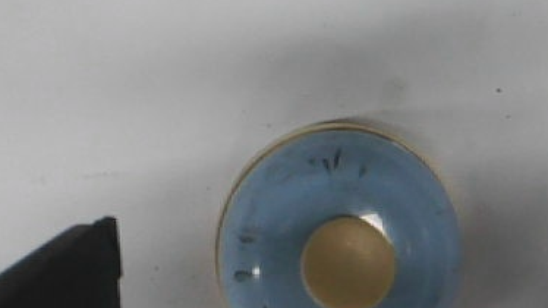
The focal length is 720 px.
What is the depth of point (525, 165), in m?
0.202
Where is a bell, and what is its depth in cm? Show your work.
Pixel: (339, 250)
Edges: (226, 298), (452, 204)
Span in the image = √((452 - 226)² + (298 - 204)²) = 245 px
Actual span ≈ 5.6 cm
Depth = focal length × actual span / span in the image = 720 × 5.6 / 245 = 16.5 cm
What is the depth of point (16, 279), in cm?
8.3
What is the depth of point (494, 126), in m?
0.202
